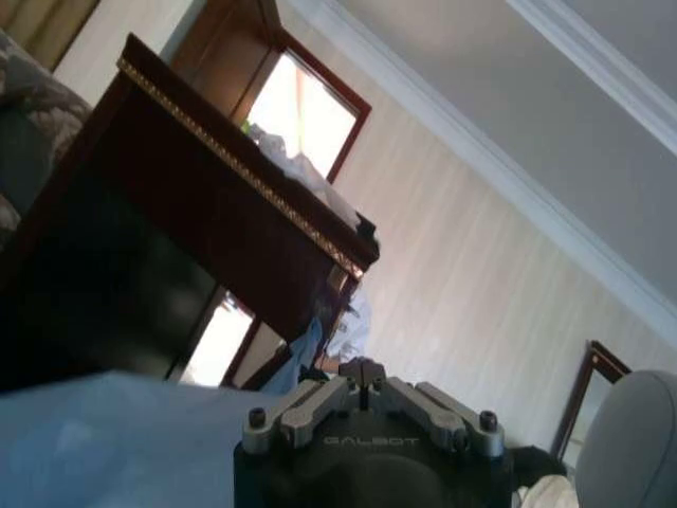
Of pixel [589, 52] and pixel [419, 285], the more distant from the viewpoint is pixel [419, 285].
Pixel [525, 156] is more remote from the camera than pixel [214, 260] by 2.3 metres.
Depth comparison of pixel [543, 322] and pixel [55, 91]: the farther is pixel [543, 322].
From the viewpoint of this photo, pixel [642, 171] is 2.2 metres away.
